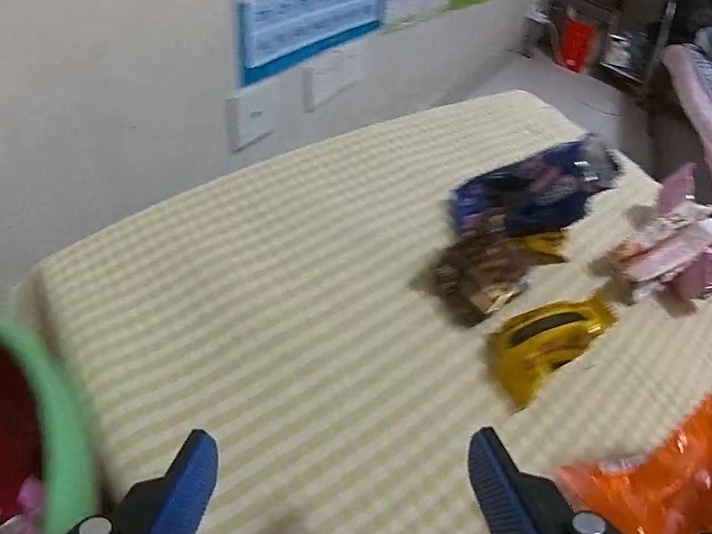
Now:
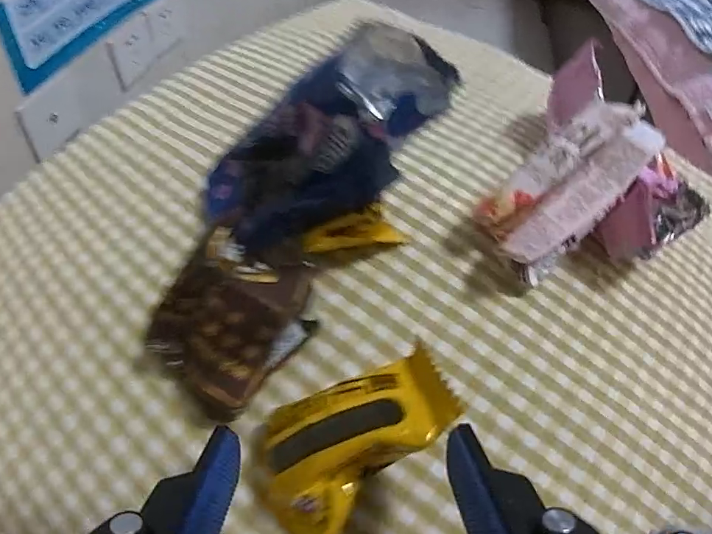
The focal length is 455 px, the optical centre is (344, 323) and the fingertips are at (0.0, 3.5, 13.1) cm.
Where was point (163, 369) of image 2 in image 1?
[433, 288]
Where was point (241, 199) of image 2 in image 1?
[482, 208]
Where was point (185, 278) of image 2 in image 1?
[473, 236]
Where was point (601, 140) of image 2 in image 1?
[686, 223]
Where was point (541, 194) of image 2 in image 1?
[650, 247]
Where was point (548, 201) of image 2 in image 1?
[653, 252]
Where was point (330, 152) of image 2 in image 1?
[551, 194]
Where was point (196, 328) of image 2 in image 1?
[475, 264]
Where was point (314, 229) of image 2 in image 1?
[531, 235]
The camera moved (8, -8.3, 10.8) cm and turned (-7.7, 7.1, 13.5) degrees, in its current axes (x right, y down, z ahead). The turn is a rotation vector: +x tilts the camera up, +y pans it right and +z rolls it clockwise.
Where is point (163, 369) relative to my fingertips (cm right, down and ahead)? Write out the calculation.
Same point in image 1: (433, 288)
Lens distortion: small
Without the rotation = (433, 288) rotated by (7.7, -7.1, -13.5) degrees = (359, 213)
Parallax in x = 359 − 163 = 196 px
Pixels from centre = 359 − 344 = 15 px
Depth = (focal length × move right − pixels from centre × move ahead) / parallax = (455 × 8 − 15 × 10.8) / 196 = (3640 − 162) / 196 = 3478 / 196 = 17.7 cm
Right of the camera ≈ -7.5 cm
Down from the camera ≈ 1.9 cm
From the fingertips = (right, down, depth) − fingertips = (-7.5, 1.9, 17.7) − (0.0, 3.5, 13.1) = (-7.5, -1.6, 4.6) cm
Would closing now pinch that exact spot? no
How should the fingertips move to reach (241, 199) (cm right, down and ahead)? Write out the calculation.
Same point in image 1: (482, 208)
Lens distortion: too large to triangulate
Estimated depth ≈ 18.9 cm
Right of the camera ≈ -4.5 cm
Down from the camera ≈ -5.4 cm
From the fingertips = (right, down, depth) − fingertips = (-4.5, -5.4, 18.9) − (0.0, 3.5, 13.1) = (-4.5, -8.9, 5.8) cm
Would closing now pinch that exact spot? no
